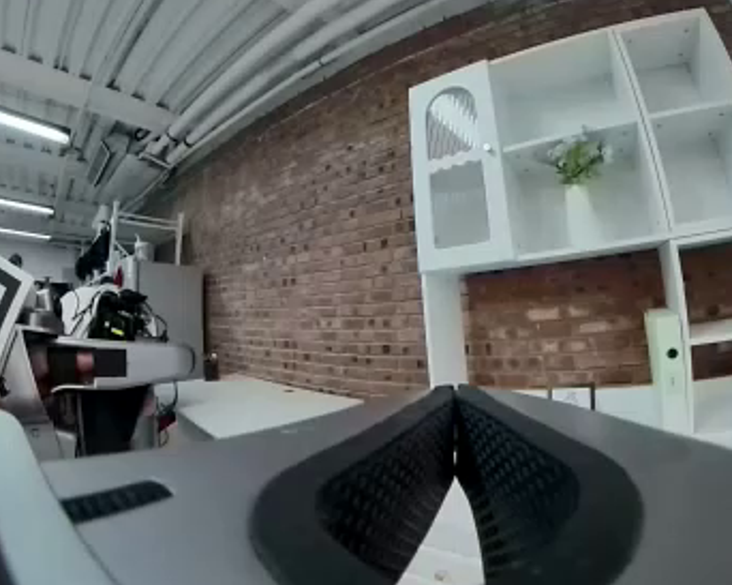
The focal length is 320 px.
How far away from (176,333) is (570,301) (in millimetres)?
2577

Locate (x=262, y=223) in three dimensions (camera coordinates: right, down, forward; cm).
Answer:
(-70.2, -43.6, 216.9)

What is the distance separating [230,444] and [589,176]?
0.931 meters

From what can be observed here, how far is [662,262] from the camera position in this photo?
0.679 metres

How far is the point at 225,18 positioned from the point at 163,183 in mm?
2519

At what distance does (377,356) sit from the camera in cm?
153.1

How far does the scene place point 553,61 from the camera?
73.9 centimetres

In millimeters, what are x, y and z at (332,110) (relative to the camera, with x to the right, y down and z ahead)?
(-240, -1060, 1769)

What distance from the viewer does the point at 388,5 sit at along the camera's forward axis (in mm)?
1188

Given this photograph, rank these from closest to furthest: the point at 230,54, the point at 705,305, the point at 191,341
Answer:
the point at 705,305 → the point at 230,54 → the point at 191,341

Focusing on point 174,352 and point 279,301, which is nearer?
point 174,352

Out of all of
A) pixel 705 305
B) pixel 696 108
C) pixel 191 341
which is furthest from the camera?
pixel 191 341

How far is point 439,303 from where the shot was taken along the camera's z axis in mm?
1047

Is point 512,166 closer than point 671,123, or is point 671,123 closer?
point 671,123

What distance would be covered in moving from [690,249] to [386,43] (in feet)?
5.956

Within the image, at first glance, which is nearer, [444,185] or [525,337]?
[444,185]

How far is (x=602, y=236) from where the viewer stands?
0.828 metres

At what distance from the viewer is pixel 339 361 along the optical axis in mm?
1697

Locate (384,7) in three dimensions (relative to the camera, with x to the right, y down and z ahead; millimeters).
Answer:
(8, -1342, 1204)

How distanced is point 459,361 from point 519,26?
1463mm

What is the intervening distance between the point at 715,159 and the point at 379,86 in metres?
1.587

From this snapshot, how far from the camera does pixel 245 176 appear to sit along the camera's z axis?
2371mm

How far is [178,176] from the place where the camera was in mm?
3392
